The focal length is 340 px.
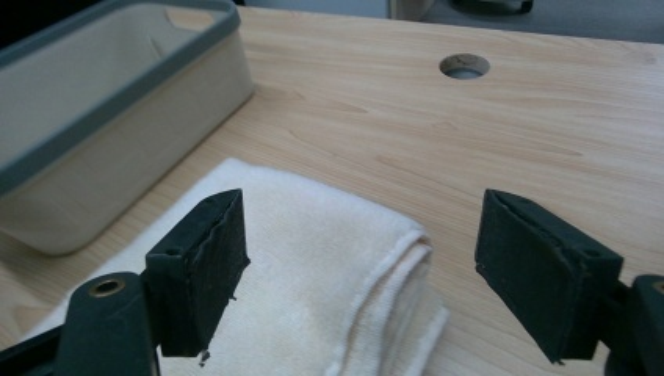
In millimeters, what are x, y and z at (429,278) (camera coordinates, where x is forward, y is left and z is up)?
(207, -60, -55)

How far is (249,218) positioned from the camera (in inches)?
7.32

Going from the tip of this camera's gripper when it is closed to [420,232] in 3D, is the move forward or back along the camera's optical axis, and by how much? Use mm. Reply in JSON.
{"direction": "forward", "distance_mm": 44}

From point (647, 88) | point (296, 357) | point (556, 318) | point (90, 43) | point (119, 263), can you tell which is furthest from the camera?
point (90, 43)

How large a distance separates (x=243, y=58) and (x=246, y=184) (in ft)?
0.61

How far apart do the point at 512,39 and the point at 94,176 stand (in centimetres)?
41.8

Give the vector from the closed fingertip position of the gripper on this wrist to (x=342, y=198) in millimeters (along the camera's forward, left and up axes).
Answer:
(66, 3, 1)

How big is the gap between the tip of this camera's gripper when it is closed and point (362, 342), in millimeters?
63

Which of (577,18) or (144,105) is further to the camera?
(577,18)

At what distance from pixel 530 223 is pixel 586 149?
0.24 metres

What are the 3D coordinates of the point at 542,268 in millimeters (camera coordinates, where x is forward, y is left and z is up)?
(70, -44, -17)

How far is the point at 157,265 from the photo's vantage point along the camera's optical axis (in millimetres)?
63

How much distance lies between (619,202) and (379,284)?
18.8cm

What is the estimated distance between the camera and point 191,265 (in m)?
0.06

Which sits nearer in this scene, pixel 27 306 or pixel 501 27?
pixel 27 306

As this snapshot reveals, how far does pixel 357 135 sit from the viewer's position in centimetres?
30.2

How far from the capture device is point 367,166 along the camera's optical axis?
0.28 meters

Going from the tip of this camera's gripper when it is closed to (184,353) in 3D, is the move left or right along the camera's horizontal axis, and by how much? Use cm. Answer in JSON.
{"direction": "left", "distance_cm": 3.8}

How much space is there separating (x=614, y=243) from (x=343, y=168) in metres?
0.18

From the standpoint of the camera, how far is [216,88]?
31.5 cm

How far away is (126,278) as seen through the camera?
0.209 ft

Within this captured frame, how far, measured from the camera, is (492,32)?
38.7 centimetres

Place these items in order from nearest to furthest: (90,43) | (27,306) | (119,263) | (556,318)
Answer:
(556,318), (119,263), (27,306), (90,43)

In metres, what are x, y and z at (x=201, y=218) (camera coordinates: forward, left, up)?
(0.077, 0.029, -0.007)

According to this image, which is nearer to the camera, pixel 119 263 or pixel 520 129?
pixel 119 263

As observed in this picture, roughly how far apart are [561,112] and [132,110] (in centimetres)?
34.2

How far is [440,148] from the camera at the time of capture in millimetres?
278
